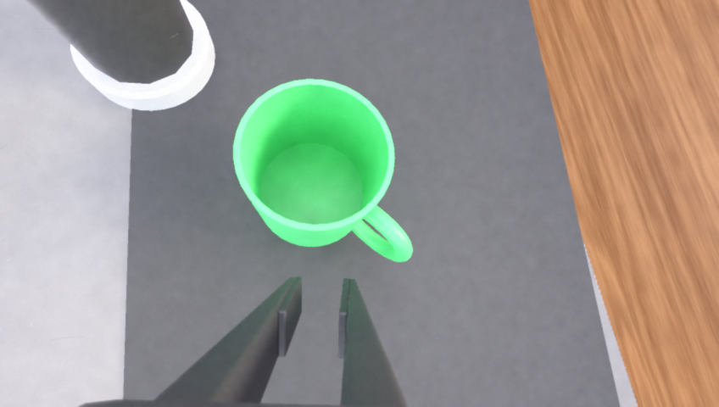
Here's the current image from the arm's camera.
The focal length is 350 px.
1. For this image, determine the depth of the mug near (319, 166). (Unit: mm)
261 mm, roughly.
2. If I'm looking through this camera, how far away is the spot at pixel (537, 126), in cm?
The spot at pixel (537, 126) sits about 30.4 cm away.
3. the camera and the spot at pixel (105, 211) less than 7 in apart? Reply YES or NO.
NO.
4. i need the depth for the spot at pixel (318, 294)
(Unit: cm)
It's 24.5 cm away.
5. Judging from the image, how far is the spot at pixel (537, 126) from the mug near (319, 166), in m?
Approximately 0.195 m.
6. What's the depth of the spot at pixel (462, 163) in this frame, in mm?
It's 285 mm away.
